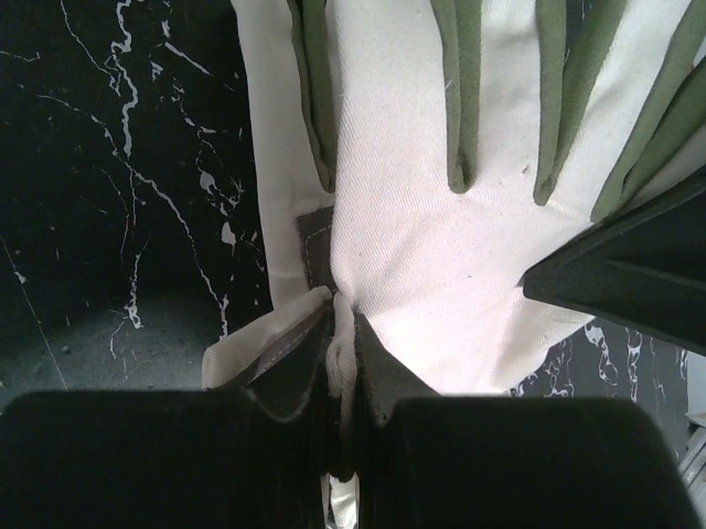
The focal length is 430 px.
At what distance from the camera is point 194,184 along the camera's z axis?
164 mm

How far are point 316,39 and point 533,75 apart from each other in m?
0.068

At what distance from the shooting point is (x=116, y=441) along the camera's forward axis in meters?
0.032

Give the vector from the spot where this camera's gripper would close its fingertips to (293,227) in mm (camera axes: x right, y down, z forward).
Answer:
(-16, -32, -6)

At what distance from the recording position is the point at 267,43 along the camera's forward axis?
130 millimetres

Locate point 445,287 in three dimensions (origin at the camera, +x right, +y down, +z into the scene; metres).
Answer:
(0.037, 0.007, 0.159)

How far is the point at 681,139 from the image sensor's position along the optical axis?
139 millimetres

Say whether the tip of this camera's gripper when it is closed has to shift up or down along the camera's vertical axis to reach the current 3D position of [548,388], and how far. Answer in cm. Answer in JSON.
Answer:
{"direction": "down", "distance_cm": 7.0}

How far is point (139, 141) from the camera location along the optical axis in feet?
0.499

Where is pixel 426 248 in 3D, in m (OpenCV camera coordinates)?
(0.027, -0.007, 0.143)

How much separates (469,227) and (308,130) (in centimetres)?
6.2

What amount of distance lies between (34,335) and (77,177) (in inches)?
2.13

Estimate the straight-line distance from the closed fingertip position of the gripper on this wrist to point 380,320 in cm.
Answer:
1.3

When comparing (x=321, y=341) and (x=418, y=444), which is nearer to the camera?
(x=418, y=444)

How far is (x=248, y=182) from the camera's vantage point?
0.176 metres

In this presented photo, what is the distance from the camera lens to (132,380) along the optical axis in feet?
0.522

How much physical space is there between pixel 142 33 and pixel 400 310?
0.434ft

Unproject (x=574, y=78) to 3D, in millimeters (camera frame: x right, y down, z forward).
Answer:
(71, -58, 131)

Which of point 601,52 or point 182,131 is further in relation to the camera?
point 182,131

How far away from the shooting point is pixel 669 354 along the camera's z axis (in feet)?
1.418

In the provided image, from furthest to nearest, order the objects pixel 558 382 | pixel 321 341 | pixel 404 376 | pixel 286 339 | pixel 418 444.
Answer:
pixel 558 382, pixel 286 339, pixel 321 341, pixel 404 376, pixel 418 444

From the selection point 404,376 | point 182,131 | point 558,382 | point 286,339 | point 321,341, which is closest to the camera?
point 404,376

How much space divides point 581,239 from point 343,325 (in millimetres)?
104

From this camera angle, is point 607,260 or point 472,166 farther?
point 607,260

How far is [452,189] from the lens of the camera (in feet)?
0.443

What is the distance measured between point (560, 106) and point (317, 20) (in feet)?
0.264

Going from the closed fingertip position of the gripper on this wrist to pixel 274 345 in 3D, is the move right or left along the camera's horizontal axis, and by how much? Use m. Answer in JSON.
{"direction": "left", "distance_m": 0.021}
